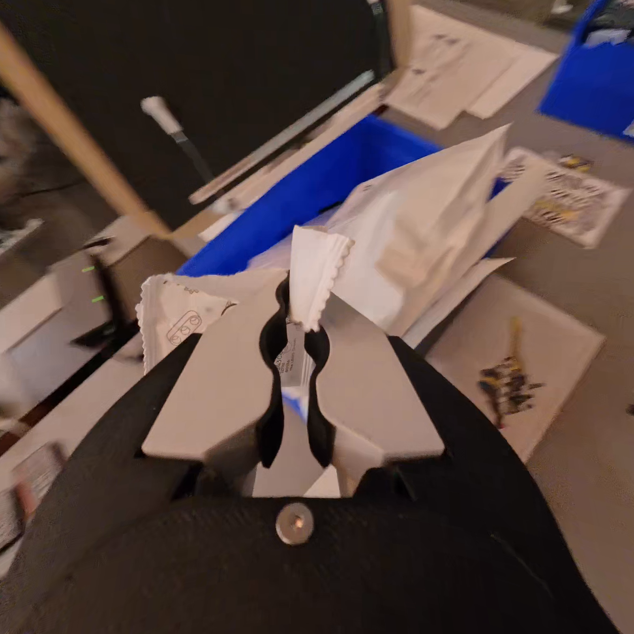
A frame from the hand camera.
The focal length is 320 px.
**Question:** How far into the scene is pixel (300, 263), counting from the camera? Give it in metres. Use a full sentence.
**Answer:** Pixel (300, 263) appears at a camera distance of 0.105 metres.

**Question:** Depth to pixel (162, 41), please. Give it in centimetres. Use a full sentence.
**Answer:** Pixel (162, 41) is at a depth of 20.9 centimetres.

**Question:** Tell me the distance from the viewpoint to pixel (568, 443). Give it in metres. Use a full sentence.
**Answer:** Pixel (568, 443) appears at a camera distance of 0.324 metres.

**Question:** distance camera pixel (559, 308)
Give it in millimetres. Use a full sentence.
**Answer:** The distance between the lens and pixel (559, 308) is 372 millimetres.

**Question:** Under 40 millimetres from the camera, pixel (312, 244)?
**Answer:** no

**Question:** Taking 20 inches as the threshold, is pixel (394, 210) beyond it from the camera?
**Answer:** no

